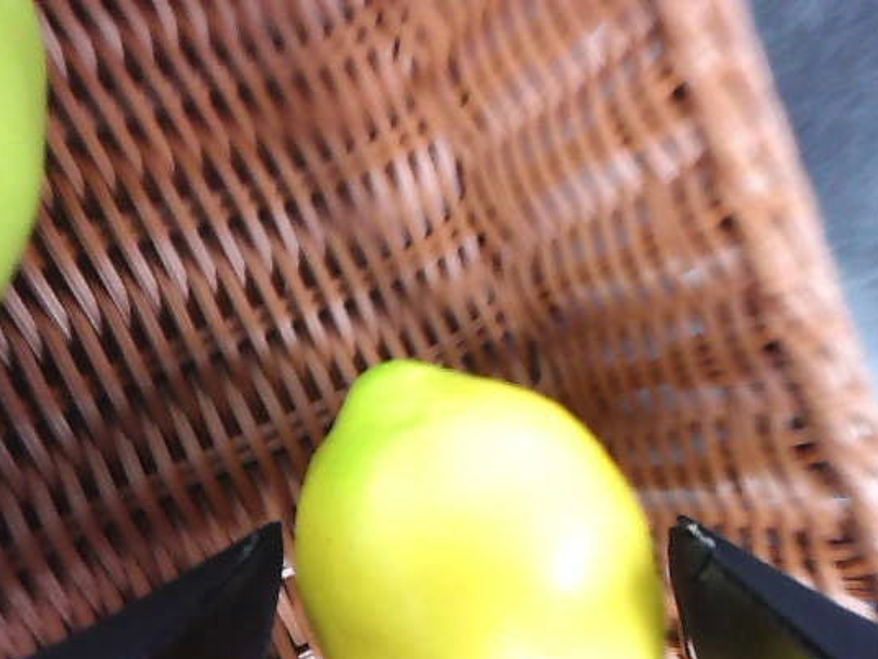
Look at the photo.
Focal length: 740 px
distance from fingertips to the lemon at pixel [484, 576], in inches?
1.1
